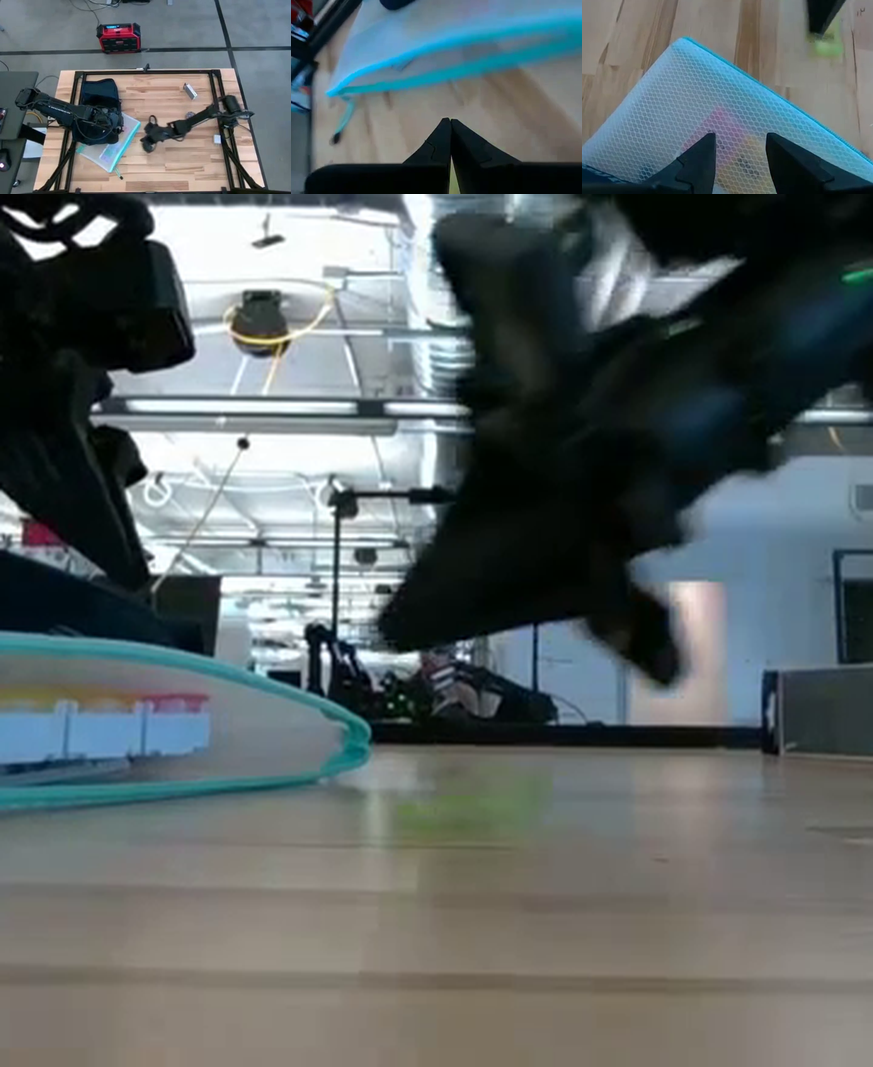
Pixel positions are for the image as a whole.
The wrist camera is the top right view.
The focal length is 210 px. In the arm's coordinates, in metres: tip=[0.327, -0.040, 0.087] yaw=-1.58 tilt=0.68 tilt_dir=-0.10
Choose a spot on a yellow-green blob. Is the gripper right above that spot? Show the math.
Yellow-green blob: pixel (825, 44)
Where the gripper would land: (729, 158)
Gap right in the picture ≈ 0.107 m
Gap up in the picture ≈ 0.122 m
Picture right, in the arm's axes = (cos(yaw), sin(yaw)) = (cos(-1.58), sin(-1.58)) = (-0.009, -1.000)
Picture up, in the arm's axes = (-sin(yaw), cos(yaw)) = (1.000, -0.009)
Move = gap right * picture right + gap up * picture up = 0.107 * (-0.009, -1.000) + 0.122 * (1.000, -0.009) = (0.121, -0.108) m
Goal = tip + move = (0.327, -0.040) + (0.121, -0.108) = (0.448, -0.148) m
Distance to move = sqrt(0.121^2 + (-0.108)^2) = 0.162 m
Lined up (within 0.02 m)? 0.162 >= 0.02, so no
